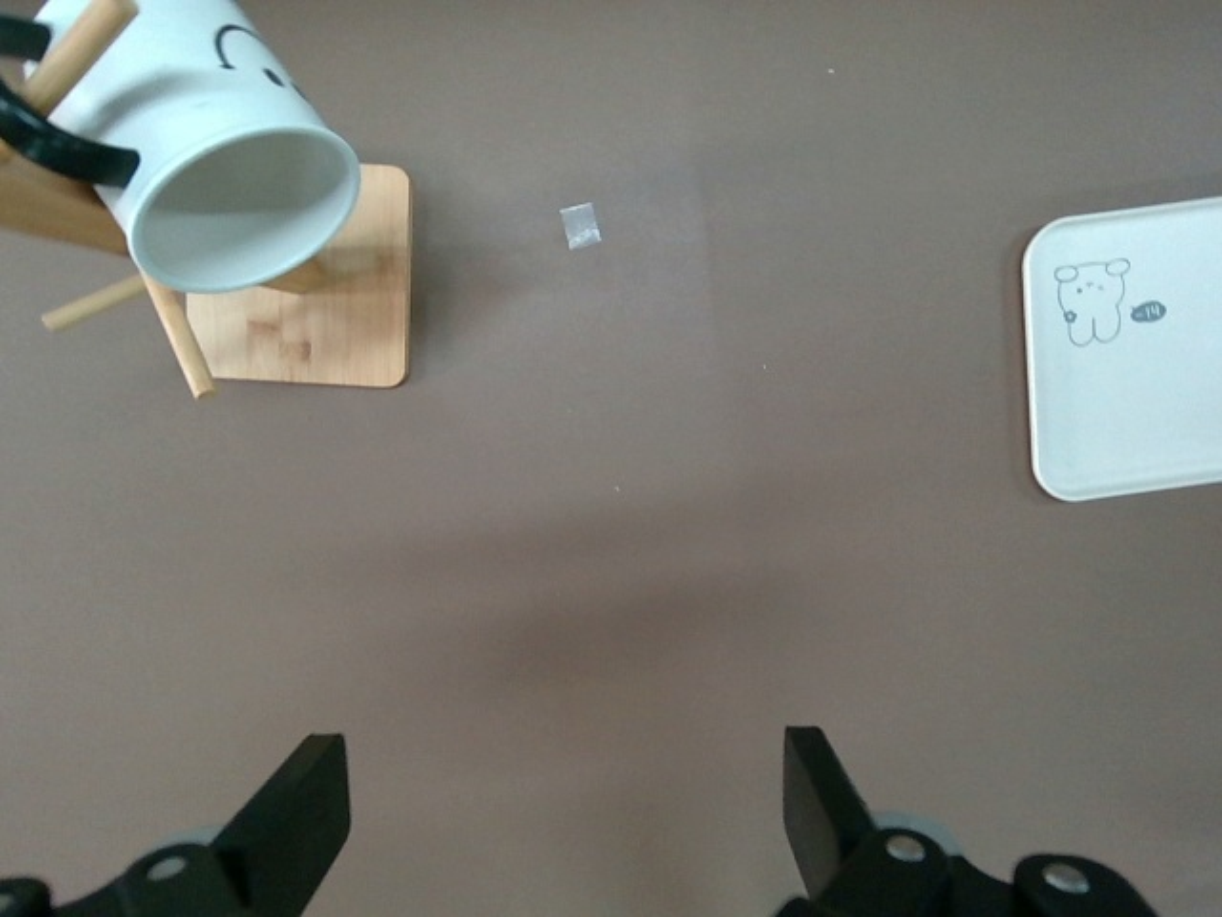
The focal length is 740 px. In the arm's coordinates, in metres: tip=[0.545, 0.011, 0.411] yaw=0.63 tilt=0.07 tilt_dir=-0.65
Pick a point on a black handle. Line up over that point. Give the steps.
Black handle: pixel (96, 163)
Spot straight below the gripper: (593, 462)
Error right in the image ≈ -0.152 m
Error up in the image ≈ 0.150 m
Image right, in the arm's axes = (cos(yaw), sin(yaw)) = (cos(0.63), sin(0.63)) = (0.808, 0.589)
Image up, in the arm's axes = (-sin(yaw), cos(yaw)) = (-0.589, 0.808)
Move = error right × image right + error up × image up = -0.152 × (0.808, 0.589) + 0.150 × (-0.589, 0.808) = (-0.211, 0.032) m
New position = tip + move = (0.545, 0.011) + (-0.211, 0.032) = (0.334, 0.043) m
Length of the move = √((-0.211)² + 0.032²) = 0.213 m
Lined up to begin with (within 0.02 m)? 0.213 ≥ 0.02, so no
